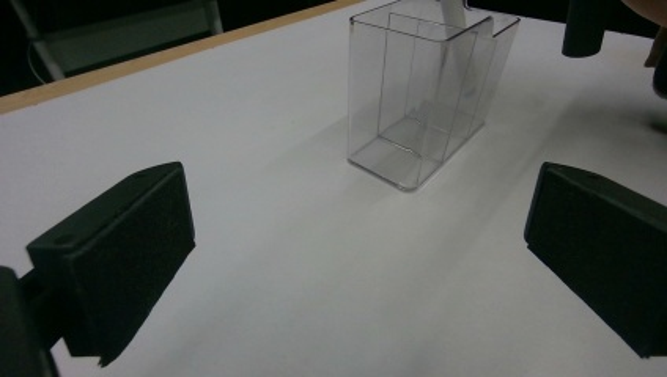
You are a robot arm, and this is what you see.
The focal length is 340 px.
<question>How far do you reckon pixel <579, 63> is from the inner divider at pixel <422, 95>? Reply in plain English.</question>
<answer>Straight-line distance, pixel <579, 63> to the inner divider at pixel <422, 95>: 327 mm.</answer>
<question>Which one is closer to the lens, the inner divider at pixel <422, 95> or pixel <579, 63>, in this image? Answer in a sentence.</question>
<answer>The inner divider at pixel <422, 95> and pixel <579, 63> differ in depth, and the closer of them is the inner divider at pixel <422, 95>.</answer>
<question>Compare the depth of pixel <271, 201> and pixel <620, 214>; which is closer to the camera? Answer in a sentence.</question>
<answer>Between pixel <271, 201> and pixel <620, 214>, the one closer to the camera is pixel <620, 214>.</answer>
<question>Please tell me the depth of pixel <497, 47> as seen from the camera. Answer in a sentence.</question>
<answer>The picture puts pixel <497, 47> at a depth of 234 mm.</answer>
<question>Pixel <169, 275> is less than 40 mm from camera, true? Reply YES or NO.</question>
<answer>NO</answer>
